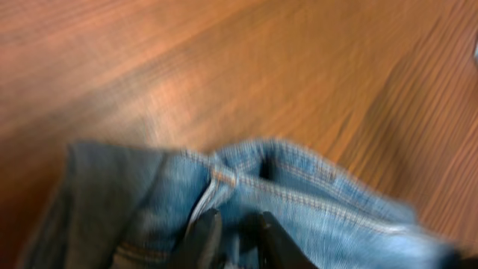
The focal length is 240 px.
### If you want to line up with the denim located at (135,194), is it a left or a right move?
left

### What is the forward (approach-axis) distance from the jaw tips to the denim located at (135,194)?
approx. 1.2 centimetres

